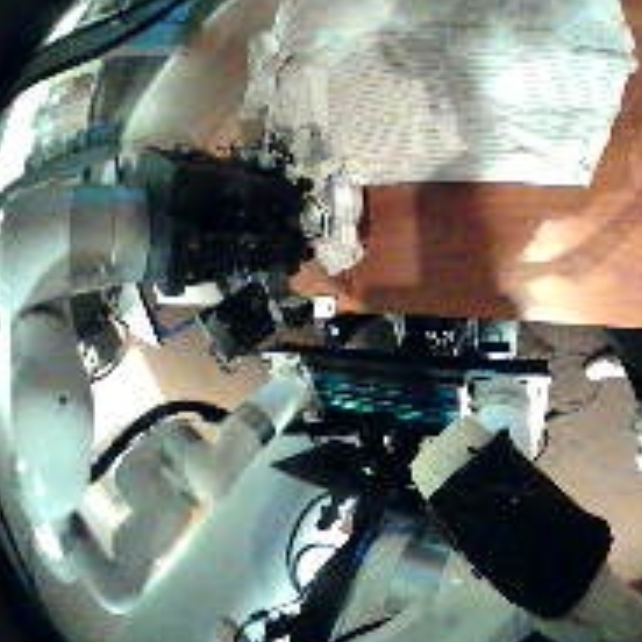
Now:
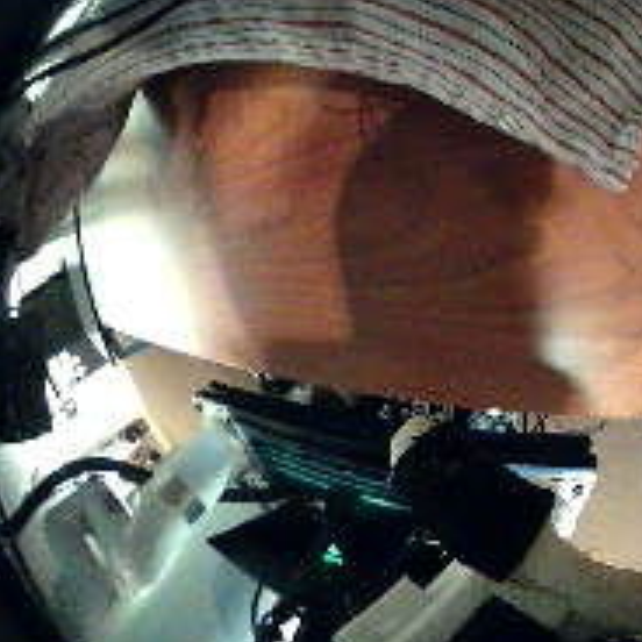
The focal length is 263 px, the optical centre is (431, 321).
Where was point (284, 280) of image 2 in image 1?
[384, 260]
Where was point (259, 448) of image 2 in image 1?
[321, 385]
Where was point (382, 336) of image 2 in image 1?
[431, 284]
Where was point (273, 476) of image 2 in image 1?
[328, 411]
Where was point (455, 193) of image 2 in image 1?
[463, 227]
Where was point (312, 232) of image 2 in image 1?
[402, 238]
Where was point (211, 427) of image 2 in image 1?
[279, 372]
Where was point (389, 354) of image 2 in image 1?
[434, 292]
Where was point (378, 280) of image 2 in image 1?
[432, 260]
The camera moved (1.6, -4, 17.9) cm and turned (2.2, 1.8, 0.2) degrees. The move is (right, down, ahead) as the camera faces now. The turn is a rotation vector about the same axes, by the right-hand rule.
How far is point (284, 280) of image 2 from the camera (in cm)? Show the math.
In image 1: (384, 260)
Lens distortion: too large to triangulate
Depth ≈ 13.8 cm
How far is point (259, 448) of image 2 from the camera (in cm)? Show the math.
In image 1: (321, 385)
Lens distortion: too large to triangulate
Depth ≈ 35.0 cm
